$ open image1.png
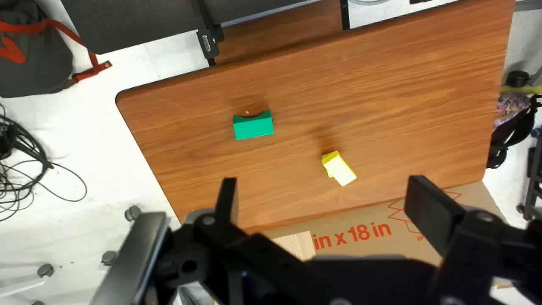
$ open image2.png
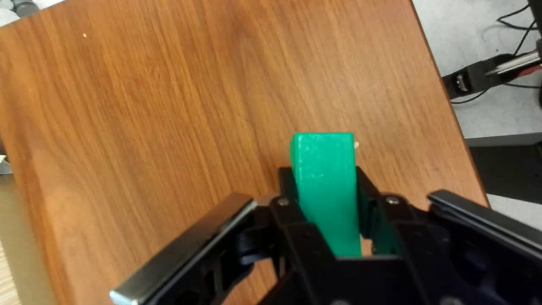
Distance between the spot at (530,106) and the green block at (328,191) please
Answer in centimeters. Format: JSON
{"estimate_cm": 120.6}
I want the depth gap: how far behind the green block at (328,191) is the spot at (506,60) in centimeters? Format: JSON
{"estimate_cm": 9.8}
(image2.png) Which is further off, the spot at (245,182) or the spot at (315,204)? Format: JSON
{"estimate": "spot at (245,182)"}
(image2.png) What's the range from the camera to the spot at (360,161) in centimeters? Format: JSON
{"estimate_cm": 23.7}
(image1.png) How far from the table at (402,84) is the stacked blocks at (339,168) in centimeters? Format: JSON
{"estimate_cm": 16.6}
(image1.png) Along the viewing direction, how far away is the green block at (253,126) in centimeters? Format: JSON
{"estimate_cm": 47.9}
